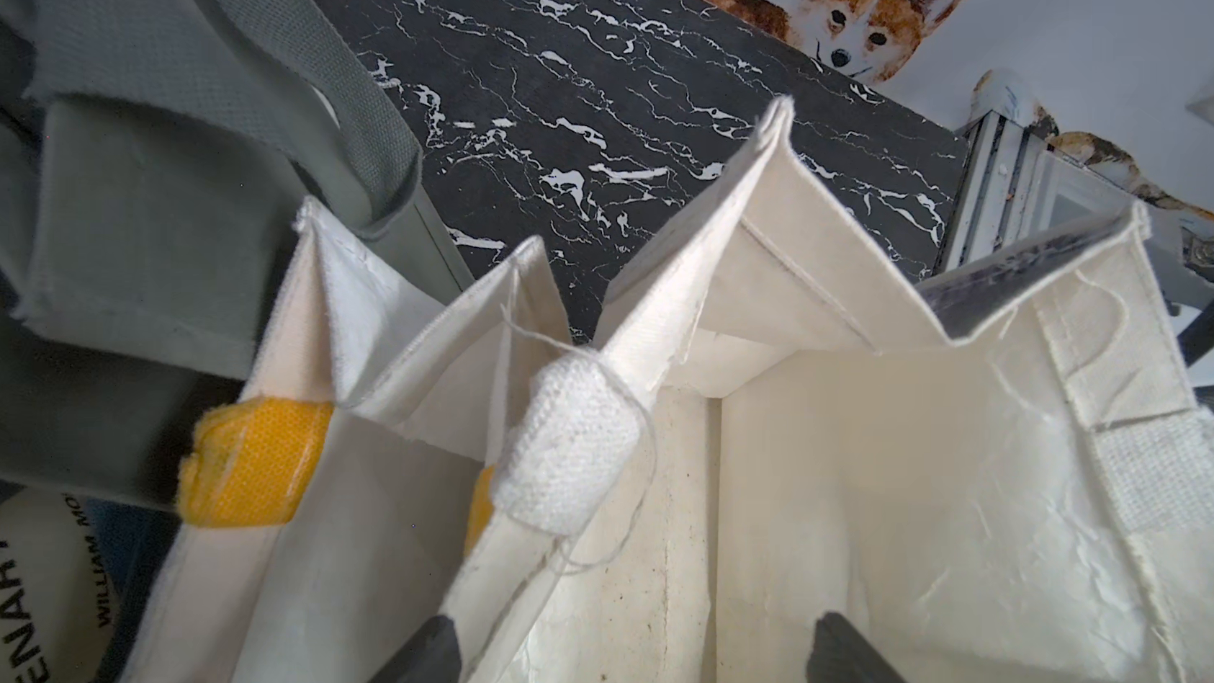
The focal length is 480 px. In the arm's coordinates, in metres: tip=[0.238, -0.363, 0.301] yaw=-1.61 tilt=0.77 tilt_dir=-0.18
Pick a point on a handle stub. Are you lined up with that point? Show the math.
Handle stub: pixel (569, 455)
Going straight down, the gripper lands at: (590, 557)
Gap right in the image ≈ -0.015 m
Gap up in the image ≈ 0.035 m
Image right, in the arm's axes = (cos(yaw), sin(yaw)) = (cos(-1.61), sin(-1.61)) = (-0.039, -0.999)
Image up, in the arm's axes = (-sin(yaw), cos(yaw)) = (0.999, -0.039)
Move = gap right × image right + gap up × image up = -0.015 × (-0.039, -0.999) + 0.035 × (0.999, -0.039) = (0.036, 0.014) m
Target = tip + move = (0.238, -0.363) + (0.036, 0.014) = (0.274, -0.349) m
Length of the move = √(0.036² + 0.014²) = 0.039 m
Lined up (within 0.02 m)? 0.039 ≥ 0.02, so no
